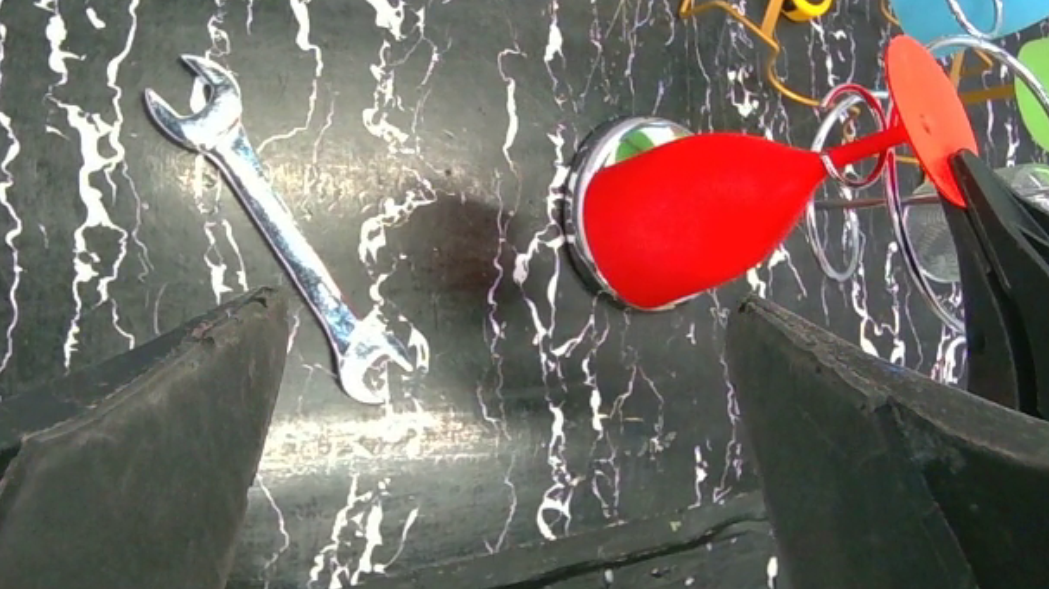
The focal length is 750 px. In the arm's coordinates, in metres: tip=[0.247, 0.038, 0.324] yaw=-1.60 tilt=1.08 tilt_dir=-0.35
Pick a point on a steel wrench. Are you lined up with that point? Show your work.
Steel wrench: pixel (206, 133)
Going straight down, the gripper lands at: (226, 304)
Gap right in the image ≈ -0.017 m
Gap up in the image ≈ 0.093 m
Image right, in the arm's axes = (cos(yaw), sin(yaw)) = (cos(-1.60), sin(-1.60)) = (-0.029, -1.000)
Image up, in the arm's axes = (-sin(yaw), cos(yaw)) = (1.000, -0.029)
Move = gap right × image right + gap up × image up = -0.017 × (-0.029, -1.000) + 0.093 × (1.000, -0.029) = (0.093, 0.014) m
Goal = tip + move = (0.247, 0.038) + (0.093, 0.014) = (0.340, 0.052) m
Distance to move = √(0.093² + 0.014²) = 0.094 m
Lined up (within 0.02 m)? 0.094 ≥ 0.02, so no
